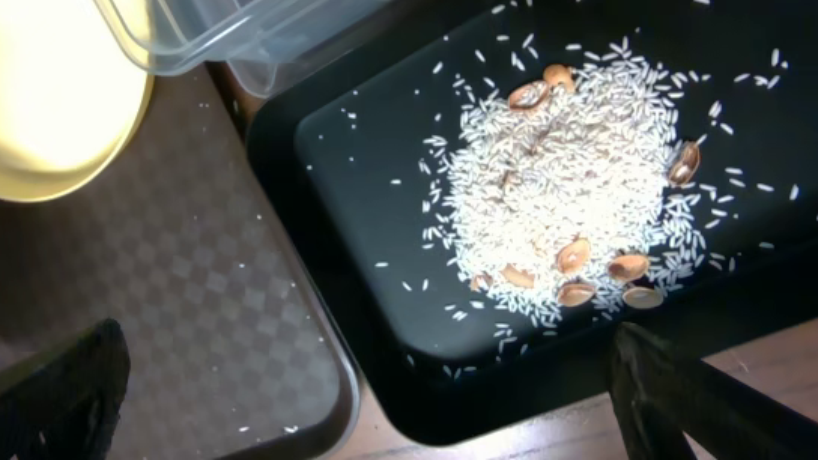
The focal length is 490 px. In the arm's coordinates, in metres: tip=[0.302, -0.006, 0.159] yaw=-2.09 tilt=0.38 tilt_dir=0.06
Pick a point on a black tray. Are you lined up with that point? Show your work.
Black tray: pixel (354, 221)
Where the gripper would land: (430, 219)
Error right in the picture ~ -0.041 m
Error up in the picture ~ -0.003 m
Picture right, in the arm's axes = (cos(yaw), sin(yaw)) = (cos(-2.09), sin(-2.09)) = (-0.496, -0.868)
Picture up, in the arm's axes = (-sin(yaw), cos(yaw)) = (0.868, -0.496)
Move = error right * picture right + error up * picture up = -0.041 * (-0.496, -0.868) + (-0.003) * (0.868, -0.496) = (0.018, 0.037) m
Target = tip + move = (0.302, -0.006) + (0.018, 0.037) = (0.320, 0.031) m
Length of the move = sqrt(0.018**2 + 0.037**2) = 0.041 m
Lined up (within 0.02 m)? 0.041 >= 0.02, so no
